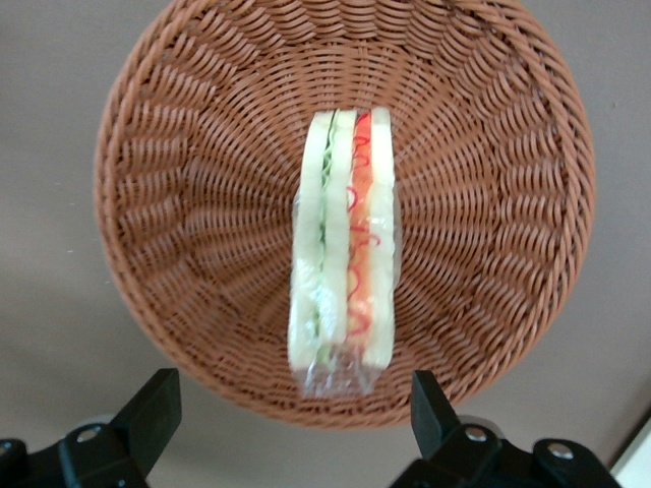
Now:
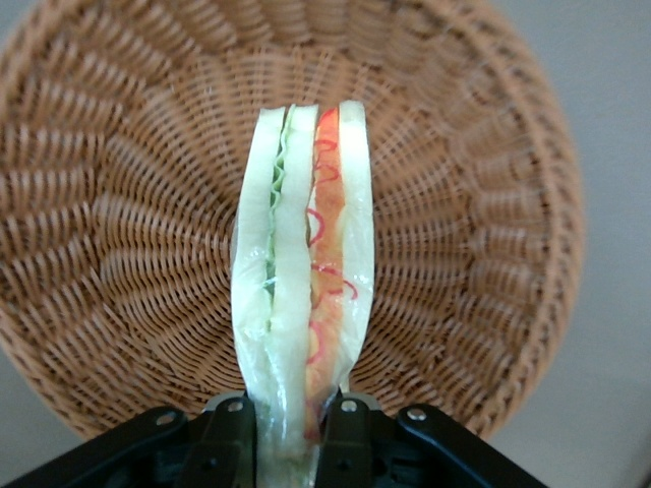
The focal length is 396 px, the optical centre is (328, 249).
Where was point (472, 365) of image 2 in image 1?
[496, 311]
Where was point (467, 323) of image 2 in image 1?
[492, 278]
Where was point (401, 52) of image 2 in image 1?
[452, 49]
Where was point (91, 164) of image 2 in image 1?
[186, 135]
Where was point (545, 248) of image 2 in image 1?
[563, 212]
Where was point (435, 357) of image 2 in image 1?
[464, 307]
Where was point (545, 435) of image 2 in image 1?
[553, 381]
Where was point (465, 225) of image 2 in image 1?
[495, 194]
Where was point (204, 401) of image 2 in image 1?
[266, 340]
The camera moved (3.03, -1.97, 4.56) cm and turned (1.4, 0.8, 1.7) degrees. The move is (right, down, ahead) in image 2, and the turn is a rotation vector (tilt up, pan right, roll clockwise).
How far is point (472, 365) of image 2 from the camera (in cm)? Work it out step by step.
Same point in image 1: (496, 311)
Lens distortion: small
With the camera's turn undone = (496, 311) rotated by (-1.4, -0.8, -1.7) degrees = (492, 316)
Parallax in y = 316 − 365 = -49 px
Pixels from centre = 316 − 249 = 67 px
Depth = (focal length × move down − pixels from centre × move ahead) ÷ parallax = (396 × (-1.97) − 67 × 4.56) ÷ (-49) = (-780.12 − 305.52) ÷ (-49) = -1085.64 ÷ (-49) = 22.2 cm
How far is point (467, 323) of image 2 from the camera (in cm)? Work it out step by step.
Same point in image 1: (492, 278)
Lens distortion: small
With the camera's turn undone = (492, 278) rotated by (-1.4, -0.8, -1.7) degrees = (487, 283)
Parallax in y = 283 − 323 = -40 px
Pixels from centre = 283 − 249 = 34 px
Depth = (focal length × move down − pixels from centre × move ahead) ÷ parallax = (396 × (-1.97) − 34 × 4.56) ÷ (-40) = (-780.12 − 155.04) ÷ (-40) = -935.16 ÷ (-40) = 23.4 cm
